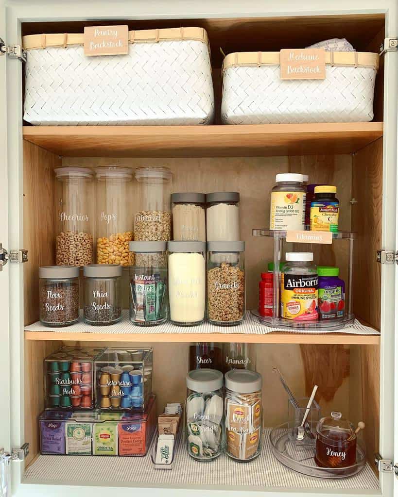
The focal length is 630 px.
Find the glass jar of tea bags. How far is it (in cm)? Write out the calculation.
Position in the image: (204, 414)
Edges: (204, 369), (204, 459)
Size in the image = 459 - 369 = 90 px
Physical size ≈ 21.0 cm
Distance from the camera = focal length * physical size / size in the image = 630 * 21.0 / 90 = 147.0 cm
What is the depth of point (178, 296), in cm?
140.7
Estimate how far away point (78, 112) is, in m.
1.349
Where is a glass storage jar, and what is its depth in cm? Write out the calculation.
Position in the image: (113, 214)
Edges: (113, 165), (113, 263)
Size in the image = 263 - 165 = 98 px
Physical size ≈ 23.4 cm
Distance from the camera = focal length * physical size / size in the image = 630 * 23.4 / 98 = 150.4 cm
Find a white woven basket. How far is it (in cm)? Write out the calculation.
Position in the image: (120, 80)
Edges: (26, 84), (210, 77)
Size in the image = sqrt((210 - 26)^2 + (84 - 77)^2) = 184 px
Physical size ≈ 39.2 cm
Distance from the camera = focal length * physical size / size in the image = 630 * 39.2 / 184 = 134.2 cm
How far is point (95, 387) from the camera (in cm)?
149.7
